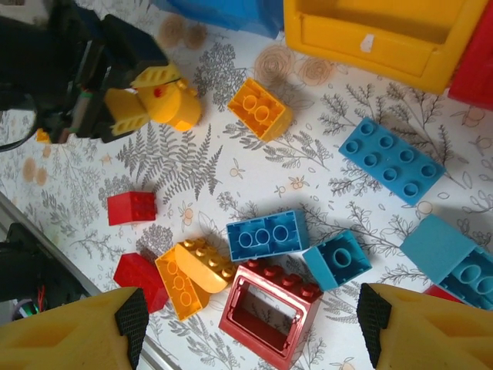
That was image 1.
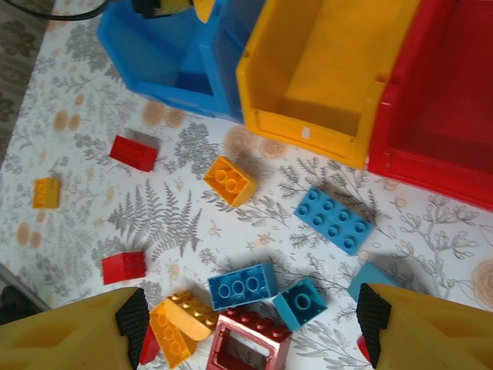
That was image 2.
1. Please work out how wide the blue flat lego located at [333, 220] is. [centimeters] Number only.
3.1
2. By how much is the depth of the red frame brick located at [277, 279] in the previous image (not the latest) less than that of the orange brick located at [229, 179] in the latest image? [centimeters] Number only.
7.4
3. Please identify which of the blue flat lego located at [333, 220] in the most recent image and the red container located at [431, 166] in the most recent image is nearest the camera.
red container
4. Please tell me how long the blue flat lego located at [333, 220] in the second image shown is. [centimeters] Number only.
6.3
